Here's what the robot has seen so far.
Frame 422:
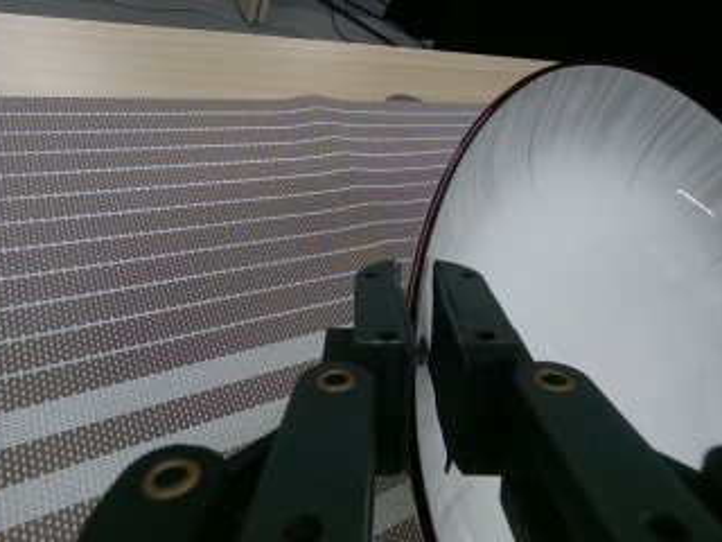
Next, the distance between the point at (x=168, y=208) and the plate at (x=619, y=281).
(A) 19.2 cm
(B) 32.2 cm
A
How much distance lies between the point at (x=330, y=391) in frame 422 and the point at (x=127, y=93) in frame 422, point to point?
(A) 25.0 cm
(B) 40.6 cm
A
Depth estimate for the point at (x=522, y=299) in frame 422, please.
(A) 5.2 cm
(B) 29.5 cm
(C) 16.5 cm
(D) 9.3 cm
C
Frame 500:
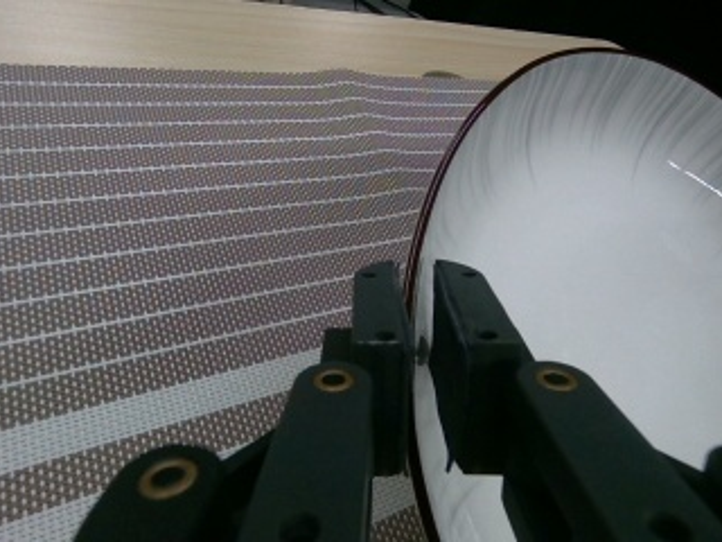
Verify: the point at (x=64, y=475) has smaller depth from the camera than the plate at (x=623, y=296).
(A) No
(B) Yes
B
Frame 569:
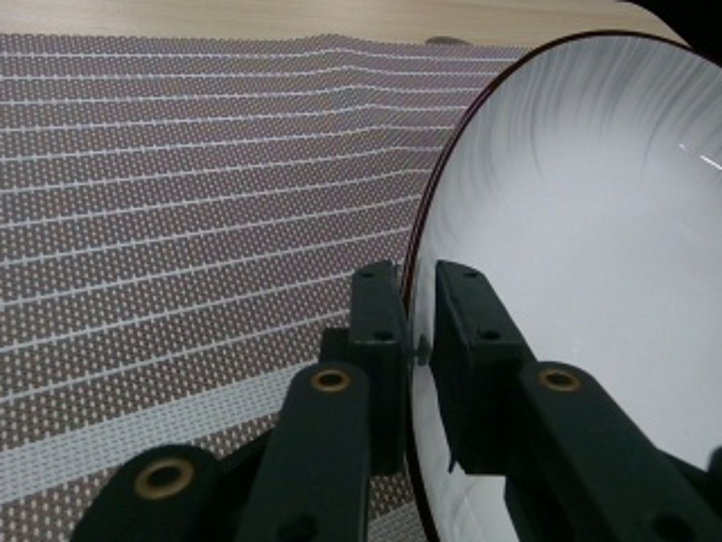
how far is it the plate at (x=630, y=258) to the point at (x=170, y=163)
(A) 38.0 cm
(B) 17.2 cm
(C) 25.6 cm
B
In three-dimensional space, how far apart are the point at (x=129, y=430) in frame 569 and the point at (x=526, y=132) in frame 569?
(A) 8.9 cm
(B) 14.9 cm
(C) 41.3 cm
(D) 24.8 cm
B
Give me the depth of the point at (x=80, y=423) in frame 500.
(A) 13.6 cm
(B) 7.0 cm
A
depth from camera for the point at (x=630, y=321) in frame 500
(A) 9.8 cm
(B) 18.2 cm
B
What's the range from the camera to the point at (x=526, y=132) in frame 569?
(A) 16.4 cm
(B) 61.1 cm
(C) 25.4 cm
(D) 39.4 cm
A
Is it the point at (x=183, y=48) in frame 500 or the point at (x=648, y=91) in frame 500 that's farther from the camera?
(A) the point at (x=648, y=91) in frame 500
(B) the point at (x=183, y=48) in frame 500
B
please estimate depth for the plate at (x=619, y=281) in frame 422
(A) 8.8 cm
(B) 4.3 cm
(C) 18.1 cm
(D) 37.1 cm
C
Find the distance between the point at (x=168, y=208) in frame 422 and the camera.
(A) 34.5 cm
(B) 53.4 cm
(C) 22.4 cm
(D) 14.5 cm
C
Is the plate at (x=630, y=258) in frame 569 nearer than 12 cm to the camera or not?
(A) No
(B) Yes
A
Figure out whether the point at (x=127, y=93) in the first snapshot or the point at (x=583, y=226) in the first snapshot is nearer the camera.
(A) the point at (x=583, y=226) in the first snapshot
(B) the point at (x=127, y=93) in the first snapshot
A
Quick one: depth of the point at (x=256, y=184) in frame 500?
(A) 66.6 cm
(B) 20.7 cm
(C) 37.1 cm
B
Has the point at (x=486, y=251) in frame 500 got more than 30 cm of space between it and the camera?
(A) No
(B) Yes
A
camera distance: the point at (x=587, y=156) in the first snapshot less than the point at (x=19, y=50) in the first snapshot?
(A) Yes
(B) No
A
